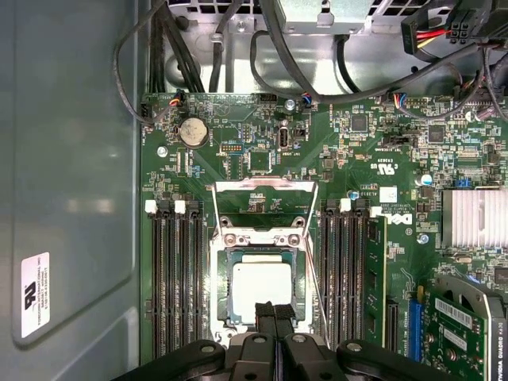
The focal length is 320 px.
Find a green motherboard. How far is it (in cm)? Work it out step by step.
Pixel: (256, 167)
Opposite edges: (142, 228), (456, 235)
Size in pixels = √((456 − 142)² + (235 − 228)²) = 314 px
True size ≈ 22.7 cm
Distance from the camera = focal length × true size / size in pixels = 320 × 22.7 / 314 = 23.1 cm
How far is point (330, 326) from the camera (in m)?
0.233
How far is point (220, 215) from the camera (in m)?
0.231
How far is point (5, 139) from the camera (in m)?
0.108
